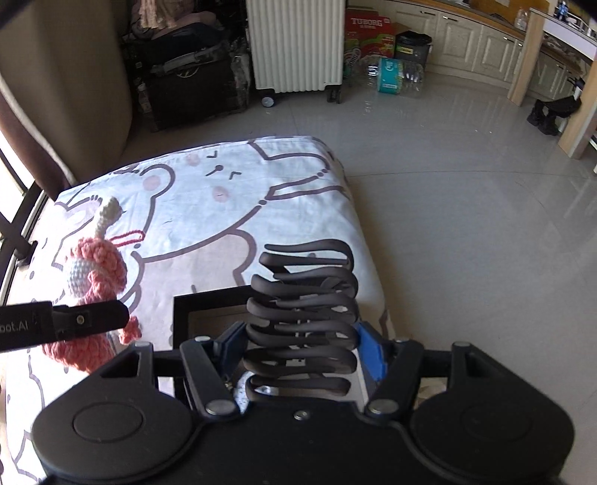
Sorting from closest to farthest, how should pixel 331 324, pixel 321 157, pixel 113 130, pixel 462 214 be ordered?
pixel 331 324
pixel 321 157
pixel 462 214
pixel 113 130

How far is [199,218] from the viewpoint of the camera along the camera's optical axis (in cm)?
44.3

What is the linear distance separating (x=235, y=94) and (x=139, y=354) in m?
1.080

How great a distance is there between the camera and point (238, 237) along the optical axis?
1.370 ft

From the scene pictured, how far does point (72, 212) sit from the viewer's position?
0.484 metres

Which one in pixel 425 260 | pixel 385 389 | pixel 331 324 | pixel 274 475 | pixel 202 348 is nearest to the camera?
pixel 274 475

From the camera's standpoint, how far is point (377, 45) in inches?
40.63

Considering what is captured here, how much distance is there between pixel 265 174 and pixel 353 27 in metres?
1.081

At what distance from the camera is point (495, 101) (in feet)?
3.883

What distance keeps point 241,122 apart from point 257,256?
0.763m

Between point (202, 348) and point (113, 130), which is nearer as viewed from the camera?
point (202, 348)

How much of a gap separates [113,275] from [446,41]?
193.9 centimetres

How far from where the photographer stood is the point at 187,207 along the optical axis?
0.459 metres

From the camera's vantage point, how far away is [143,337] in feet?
1.079

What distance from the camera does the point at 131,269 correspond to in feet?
1.279

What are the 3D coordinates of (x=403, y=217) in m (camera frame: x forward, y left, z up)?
(0.662, -0.249, 0.103)

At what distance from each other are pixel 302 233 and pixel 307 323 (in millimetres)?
300

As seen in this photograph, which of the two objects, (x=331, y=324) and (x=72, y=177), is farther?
(x=72, y=177)

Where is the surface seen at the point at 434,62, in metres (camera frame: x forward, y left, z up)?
(1.260, -0.811, 1.217)

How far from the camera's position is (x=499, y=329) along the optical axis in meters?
0.488

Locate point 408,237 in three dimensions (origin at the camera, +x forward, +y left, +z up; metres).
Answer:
(0.629, -0.249, 0.051)

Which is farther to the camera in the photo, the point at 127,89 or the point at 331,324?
the point at 127,89

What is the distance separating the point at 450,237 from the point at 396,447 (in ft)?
2.248
